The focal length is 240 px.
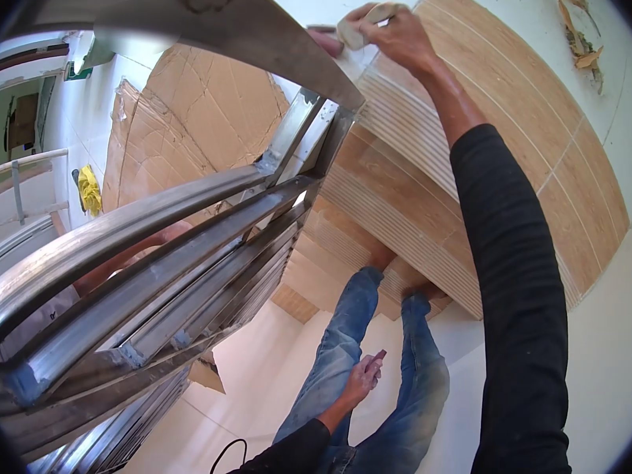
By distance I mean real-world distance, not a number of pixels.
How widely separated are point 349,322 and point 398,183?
1.388 ft

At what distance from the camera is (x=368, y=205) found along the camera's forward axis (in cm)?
67.8

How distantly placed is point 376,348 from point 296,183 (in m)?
1.087

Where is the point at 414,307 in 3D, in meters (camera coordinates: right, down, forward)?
(0.372, 0.267, 0.836)

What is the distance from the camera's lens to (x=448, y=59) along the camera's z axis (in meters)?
0.300

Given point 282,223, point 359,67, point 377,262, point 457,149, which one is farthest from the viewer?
point 377,262

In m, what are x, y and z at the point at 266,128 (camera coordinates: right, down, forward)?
(-0.099, -0.217, 0.445)

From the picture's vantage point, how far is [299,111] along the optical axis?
308mm

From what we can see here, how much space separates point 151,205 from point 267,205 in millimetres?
176

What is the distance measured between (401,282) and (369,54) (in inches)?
34.02

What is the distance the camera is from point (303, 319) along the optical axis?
13.939 ft

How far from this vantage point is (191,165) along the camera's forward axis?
545mm

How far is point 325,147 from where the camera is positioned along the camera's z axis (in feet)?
1.638

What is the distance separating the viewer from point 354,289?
32.51 inches

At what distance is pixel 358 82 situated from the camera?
371 mm

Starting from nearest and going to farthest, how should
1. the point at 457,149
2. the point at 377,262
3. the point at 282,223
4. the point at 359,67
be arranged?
the point at 457,149 < the point at 359,67 < the point at 282,223 < the point at 377,262

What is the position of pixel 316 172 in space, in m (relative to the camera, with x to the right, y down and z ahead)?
(0.002, -0.153, 0.564)

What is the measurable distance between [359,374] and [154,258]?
0.502 m

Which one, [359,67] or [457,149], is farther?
[359,67]

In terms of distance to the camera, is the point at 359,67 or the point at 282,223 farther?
the point at 282,223

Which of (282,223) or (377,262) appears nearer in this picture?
(282,223)

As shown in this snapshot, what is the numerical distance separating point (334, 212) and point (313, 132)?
1.711ft

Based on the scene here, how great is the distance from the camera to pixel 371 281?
0.834 meters
